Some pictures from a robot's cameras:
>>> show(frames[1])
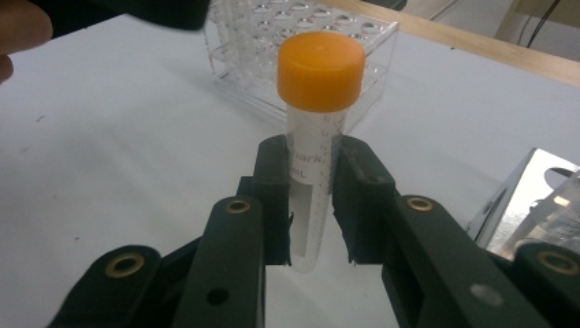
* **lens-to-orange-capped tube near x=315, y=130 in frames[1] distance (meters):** 0.070
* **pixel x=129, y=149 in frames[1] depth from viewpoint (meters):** 0.250
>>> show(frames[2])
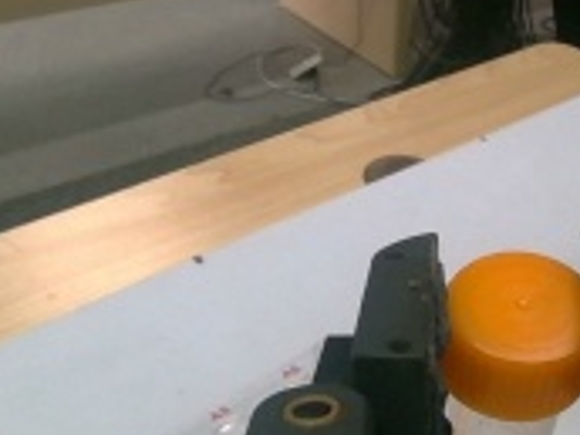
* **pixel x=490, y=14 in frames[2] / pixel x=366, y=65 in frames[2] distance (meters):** 0.642
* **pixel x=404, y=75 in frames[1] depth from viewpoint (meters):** 0.314
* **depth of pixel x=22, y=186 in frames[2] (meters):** 1.672
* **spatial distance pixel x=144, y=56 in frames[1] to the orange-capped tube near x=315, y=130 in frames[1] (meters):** 0.351
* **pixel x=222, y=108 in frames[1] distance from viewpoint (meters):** 0.285
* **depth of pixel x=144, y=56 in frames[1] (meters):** 0.349
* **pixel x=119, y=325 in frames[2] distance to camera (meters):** 0.346
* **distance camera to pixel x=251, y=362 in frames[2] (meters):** 0.323
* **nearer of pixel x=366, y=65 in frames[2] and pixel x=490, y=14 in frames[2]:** pixel x=490, y=14 in frames[2]
